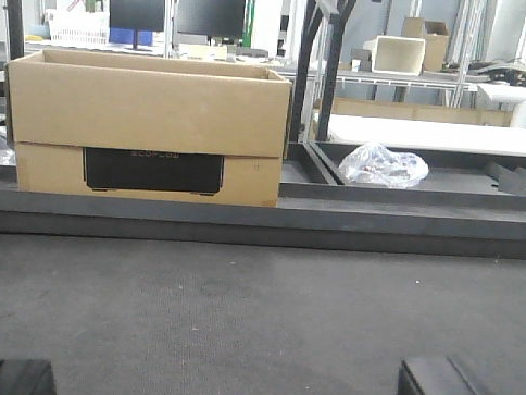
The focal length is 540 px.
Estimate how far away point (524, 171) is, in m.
1.910
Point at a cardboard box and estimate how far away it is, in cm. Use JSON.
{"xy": [123, 125], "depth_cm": 88.6}
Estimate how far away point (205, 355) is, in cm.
66.0
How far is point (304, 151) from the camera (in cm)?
182.5
